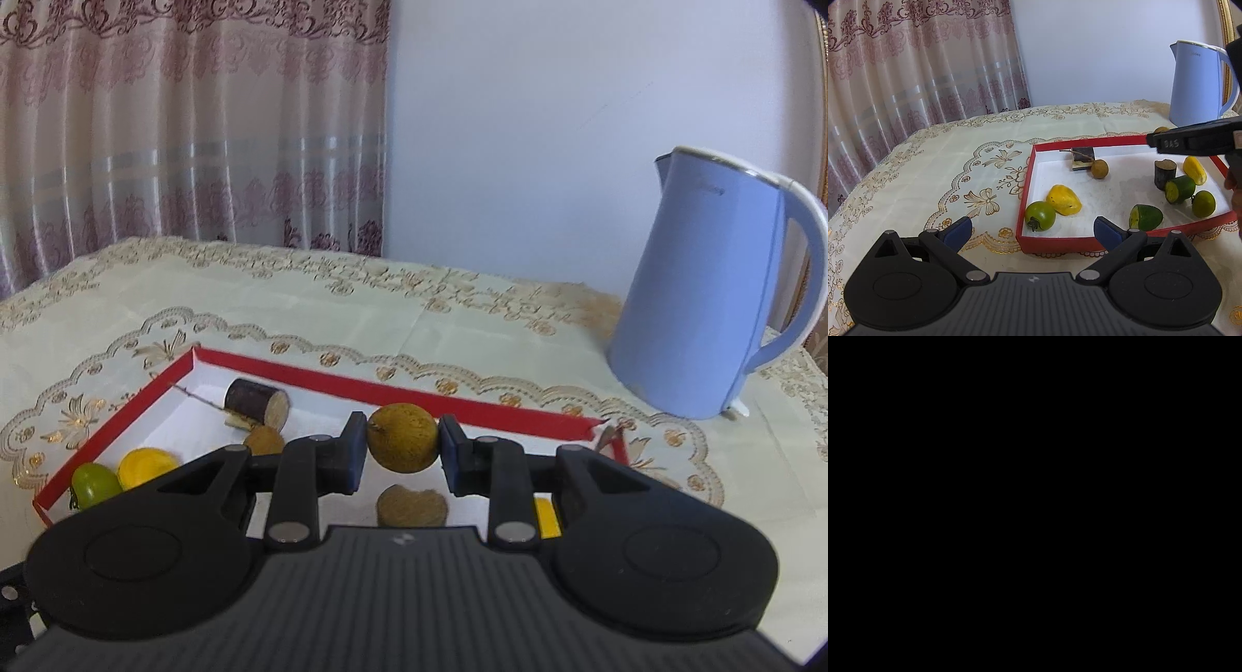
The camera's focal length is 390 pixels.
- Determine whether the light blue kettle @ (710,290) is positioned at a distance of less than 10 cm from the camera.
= No
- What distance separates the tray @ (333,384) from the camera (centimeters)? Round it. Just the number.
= 26
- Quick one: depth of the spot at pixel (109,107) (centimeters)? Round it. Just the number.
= 59
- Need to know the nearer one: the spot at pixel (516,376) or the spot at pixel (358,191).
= spot at pixel (516,376)
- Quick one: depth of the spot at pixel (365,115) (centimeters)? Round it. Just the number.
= 113
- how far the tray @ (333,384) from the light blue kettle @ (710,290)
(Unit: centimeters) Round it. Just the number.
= 31
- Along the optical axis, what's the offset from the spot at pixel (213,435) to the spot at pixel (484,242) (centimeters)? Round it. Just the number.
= 89
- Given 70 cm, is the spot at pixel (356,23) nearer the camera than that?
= No
